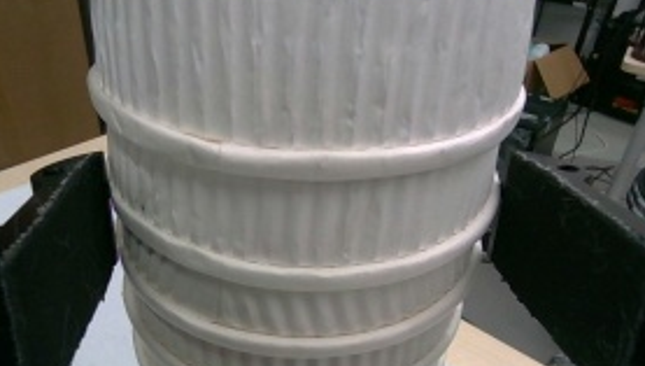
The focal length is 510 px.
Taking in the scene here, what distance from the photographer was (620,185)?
158.5 centimetres

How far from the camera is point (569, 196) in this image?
0.091m

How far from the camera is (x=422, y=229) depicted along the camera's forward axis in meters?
0.071

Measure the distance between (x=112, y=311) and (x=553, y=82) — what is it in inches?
91.38

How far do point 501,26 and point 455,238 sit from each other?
0.096 feet

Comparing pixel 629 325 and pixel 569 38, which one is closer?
pixel 629 325

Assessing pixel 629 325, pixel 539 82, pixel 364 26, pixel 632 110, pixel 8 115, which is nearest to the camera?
pixel 364 26

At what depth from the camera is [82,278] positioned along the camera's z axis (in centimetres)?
8.4

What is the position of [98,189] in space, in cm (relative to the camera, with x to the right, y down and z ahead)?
(-4.1, 0.1, 8.9)

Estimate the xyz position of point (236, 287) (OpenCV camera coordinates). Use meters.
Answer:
(-0.012, 0.015, 0.069)

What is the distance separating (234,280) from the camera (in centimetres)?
6.6

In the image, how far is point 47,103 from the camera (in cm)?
184.5

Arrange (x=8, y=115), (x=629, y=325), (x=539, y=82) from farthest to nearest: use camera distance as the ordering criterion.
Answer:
(x=539, y=82) > (x=8, y=115) > (x=629, y=325)

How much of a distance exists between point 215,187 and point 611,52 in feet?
10.180

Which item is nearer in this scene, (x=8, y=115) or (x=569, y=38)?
(x=8, y=115)

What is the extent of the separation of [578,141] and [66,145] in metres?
2.236

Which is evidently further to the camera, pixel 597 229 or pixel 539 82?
pixel 539 82

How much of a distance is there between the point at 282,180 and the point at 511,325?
1.555 metres

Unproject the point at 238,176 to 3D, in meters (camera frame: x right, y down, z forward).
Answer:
(-0.010, -0.001, 0.061)

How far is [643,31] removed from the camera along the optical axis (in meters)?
1.292

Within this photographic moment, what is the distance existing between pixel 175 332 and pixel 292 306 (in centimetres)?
2.3

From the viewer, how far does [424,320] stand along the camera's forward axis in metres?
0.080

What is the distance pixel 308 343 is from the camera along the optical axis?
72mm
